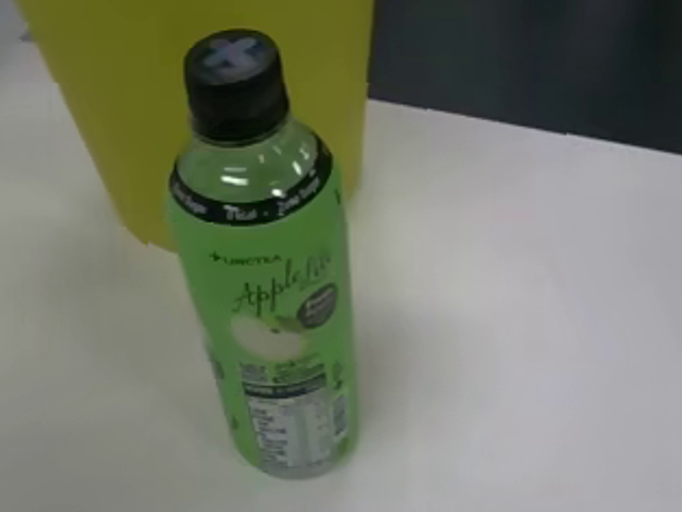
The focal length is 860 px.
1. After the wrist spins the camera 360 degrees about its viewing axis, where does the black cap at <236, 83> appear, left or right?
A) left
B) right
A)
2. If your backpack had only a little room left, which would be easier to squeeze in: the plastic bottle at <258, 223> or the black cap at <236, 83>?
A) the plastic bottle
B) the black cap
B)
